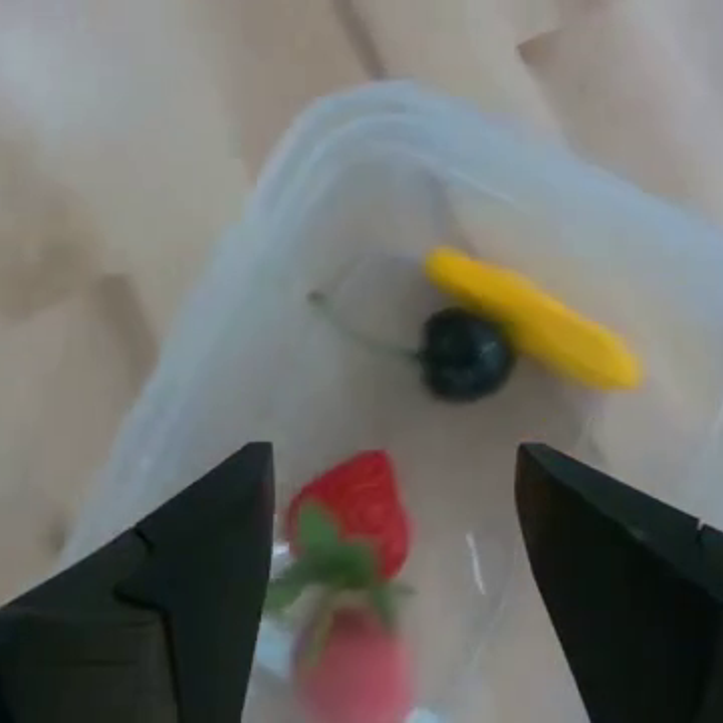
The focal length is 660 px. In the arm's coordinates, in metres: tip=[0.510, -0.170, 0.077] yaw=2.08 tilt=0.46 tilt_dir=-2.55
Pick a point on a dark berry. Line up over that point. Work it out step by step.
Dark berry: at (464, 360)
Spot straight below the gripper: (399, 448)
Error right in the image ≈ 0.016 m
Error up in the image ≈ 0.022 m
Image right, in the arm's axes = (cos(yaw), sin(yaw)) = (cos(2.08), sin(2.08)) = (-0.487, 0.873)
Image up, in the arm's axes = (-sin(yaw), cos(yaw)) = (-0.873, -0.487)
Move = error right · image right + error up · image up = 0.016 · (-0.487, 0.873) + 0.022 · (-0.873, -0.487) = (-0.027, 0.003) m
New position = tip + move = (0.510, -0.170) + (-0.027, 0.003) = (0.483, -0.167) m
Distance to move = √((-0.027)² + 0.003²) = 0.027 m
Lined up to begin with (within 0.02 m)? 0.027 ≥ 0.02, so no
